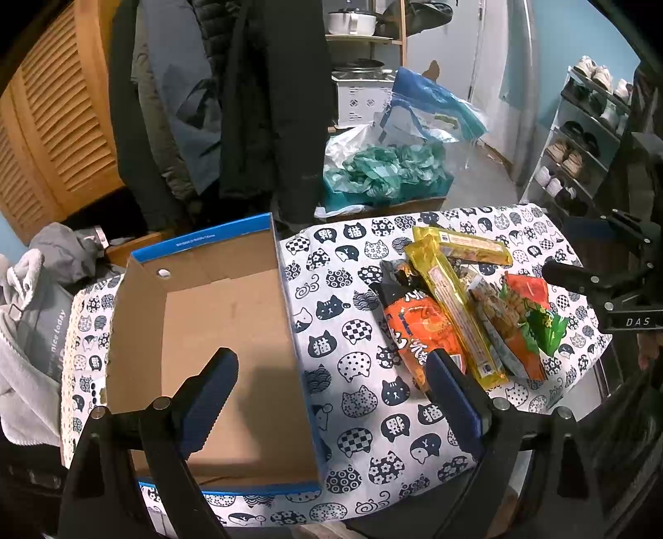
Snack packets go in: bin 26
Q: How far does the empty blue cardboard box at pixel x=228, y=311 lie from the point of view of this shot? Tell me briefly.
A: About 36.2 cm from the camera.
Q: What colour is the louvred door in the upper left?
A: Orange-brown
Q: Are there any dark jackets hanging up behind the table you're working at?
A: Yes, several dark jackets are hanging behind the table.
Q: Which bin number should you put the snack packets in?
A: Bin 26
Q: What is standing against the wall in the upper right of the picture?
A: It is a rack holding several pairs of shoes.
